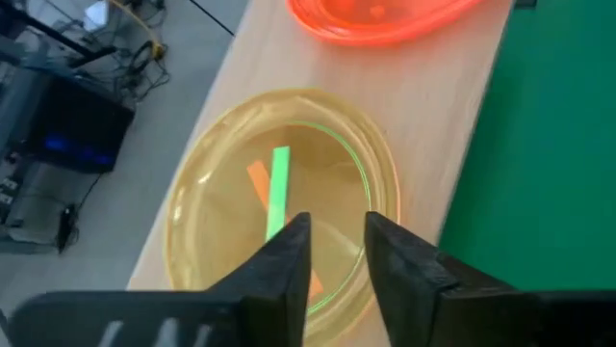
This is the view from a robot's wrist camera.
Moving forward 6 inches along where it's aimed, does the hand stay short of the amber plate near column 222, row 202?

No.

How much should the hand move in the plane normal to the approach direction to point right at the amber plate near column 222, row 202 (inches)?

left 2.7; down 1.2

